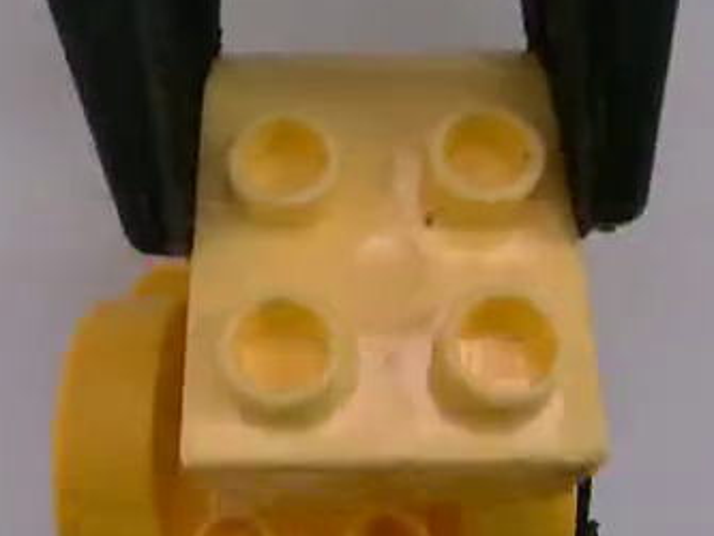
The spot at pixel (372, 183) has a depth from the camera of 71 mm.
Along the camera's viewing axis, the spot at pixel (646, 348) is 130 mm out.
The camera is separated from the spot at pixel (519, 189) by 67 mm.
